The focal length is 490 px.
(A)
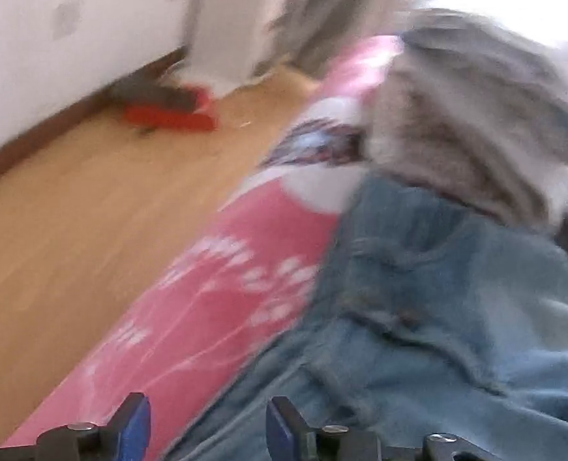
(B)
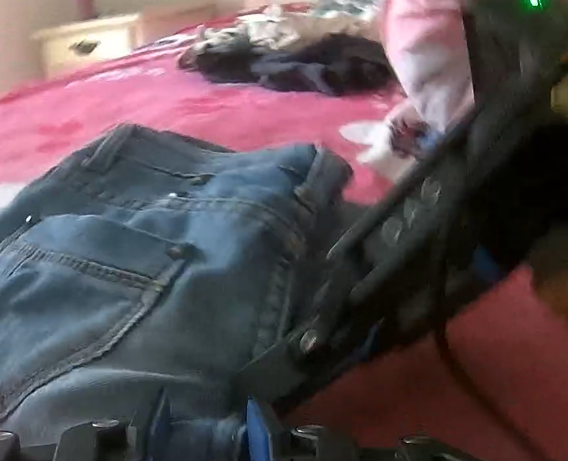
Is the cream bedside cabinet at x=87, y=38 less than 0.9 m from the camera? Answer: no
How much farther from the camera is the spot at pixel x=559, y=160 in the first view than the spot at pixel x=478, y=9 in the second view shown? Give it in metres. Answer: 0.237 m
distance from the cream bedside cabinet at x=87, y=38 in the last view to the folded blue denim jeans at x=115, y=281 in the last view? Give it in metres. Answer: 1.555 m
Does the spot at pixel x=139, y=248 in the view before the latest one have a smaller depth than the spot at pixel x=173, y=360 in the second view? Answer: no
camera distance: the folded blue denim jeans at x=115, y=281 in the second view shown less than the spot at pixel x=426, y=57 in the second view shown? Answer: yes
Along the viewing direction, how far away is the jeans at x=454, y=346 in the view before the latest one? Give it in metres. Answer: 0.317 m
